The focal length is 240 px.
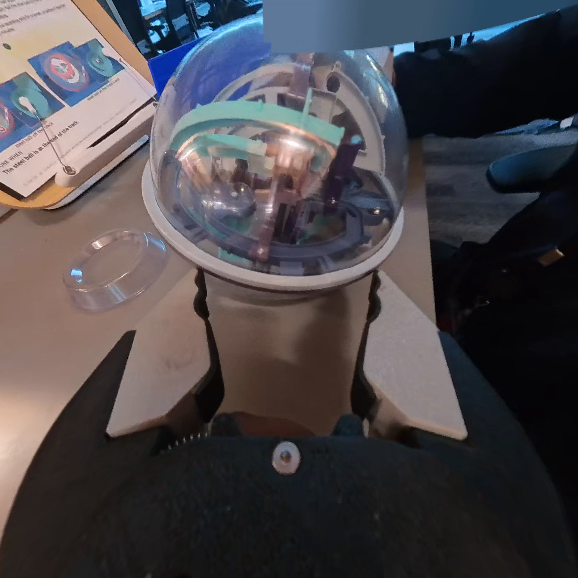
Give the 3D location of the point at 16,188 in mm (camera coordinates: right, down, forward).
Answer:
(-314, -115, 279)

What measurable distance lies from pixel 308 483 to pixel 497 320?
0.28m

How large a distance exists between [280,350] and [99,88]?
0.47 m

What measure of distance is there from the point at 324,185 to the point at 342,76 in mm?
45

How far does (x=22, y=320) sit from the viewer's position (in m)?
0.24

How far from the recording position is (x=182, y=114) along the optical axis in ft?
0.36

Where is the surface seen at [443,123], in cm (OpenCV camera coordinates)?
(19.6, -21.0, 30.7)

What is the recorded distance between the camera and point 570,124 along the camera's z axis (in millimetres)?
1530

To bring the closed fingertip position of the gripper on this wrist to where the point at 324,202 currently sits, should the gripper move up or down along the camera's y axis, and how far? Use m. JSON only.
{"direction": "up", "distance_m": 0.024}

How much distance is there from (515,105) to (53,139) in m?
0.57

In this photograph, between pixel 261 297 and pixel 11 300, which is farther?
pixel 11 300

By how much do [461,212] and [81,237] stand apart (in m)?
1.54

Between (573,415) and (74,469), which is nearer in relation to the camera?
(74,469)

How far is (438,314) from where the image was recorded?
12.56 inches

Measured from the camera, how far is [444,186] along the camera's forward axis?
140.0cm

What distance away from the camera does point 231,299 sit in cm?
22.0

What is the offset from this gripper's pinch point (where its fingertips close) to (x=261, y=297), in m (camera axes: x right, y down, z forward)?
(-0.024, 0.023, 0.063)

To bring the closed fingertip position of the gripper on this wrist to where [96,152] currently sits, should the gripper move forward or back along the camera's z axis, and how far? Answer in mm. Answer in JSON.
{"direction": "forward", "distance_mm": 177}

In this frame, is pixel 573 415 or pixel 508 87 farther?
pixel 508 87

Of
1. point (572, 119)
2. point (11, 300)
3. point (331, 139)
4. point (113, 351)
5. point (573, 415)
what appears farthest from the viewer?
point (572, 119)

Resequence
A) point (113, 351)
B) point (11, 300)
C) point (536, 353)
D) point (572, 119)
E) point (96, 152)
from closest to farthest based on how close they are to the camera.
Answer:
point (113, 351) < point (536, 353) < point (11, 300) < point (96, 152) < point (572, 119)

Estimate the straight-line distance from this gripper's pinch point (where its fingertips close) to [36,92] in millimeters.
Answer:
422

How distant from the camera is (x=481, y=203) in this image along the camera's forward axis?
1.28 metres

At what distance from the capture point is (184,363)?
7.4 cm

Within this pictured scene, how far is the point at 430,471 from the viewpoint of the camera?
4.9 cm

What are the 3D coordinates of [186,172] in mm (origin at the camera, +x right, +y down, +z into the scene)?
(-46, -53, 109)

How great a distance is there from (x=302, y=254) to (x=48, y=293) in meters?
0.31
